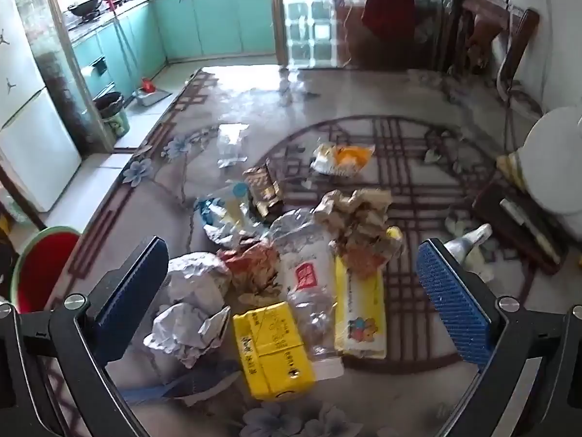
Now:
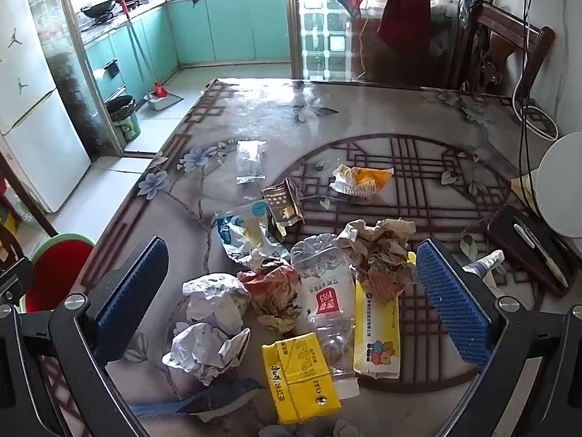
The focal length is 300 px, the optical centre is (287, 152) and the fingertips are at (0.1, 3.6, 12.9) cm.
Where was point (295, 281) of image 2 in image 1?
[274, 259]
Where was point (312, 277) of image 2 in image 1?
[291, 253]
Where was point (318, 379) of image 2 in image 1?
[290, 351]
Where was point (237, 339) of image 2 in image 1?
[217, 317]
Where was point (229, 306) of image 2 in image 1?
[208, 285]
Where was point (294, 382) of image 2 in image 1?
[265, 354]
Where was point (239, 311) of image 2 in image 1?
[219, 291]
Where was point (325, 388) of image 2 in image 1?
[298, 361]
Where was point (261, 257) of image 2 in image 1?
[239, 235]
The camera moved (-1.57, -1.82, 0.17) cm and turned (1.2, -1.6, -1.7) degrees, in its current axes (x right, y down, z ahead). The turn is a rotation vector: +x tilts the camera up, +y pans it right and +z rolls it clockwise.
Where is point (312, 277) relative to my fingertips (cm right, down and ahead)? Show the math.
In image 1: (291, 253)
Lens distortion: too large to triangulate
Estimated depth ≈ 26.9 cm
Right of the camera ≈ 2.4 cm
Down from the camera ≈ 12.0 cm
From the fingertips = (right, down, depth) − fingertips = (2.4, 12.0, 26.9) − (0.1, 3.6, 12.9) = (2.3, 8.4, 14.0) cm
Between the fingers? no
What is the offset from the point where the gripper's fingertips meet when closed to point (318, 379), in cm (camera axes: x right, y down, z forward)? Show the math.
In image 1: (290, 351)
Lens distortion: too large to triangulate
Estimated depth ≈ 13.8 cm
Right of the camera ≈ 1.8 cm
Down from the camera ≈ 13.4 cm
From the fingertips = (right, down, depth) − fingertips = (1.8, 13.4, 13.8) − (0.1, 3.6, 12.9) = (1.7, 9.8, 0.9) cm
Between the fingers? no
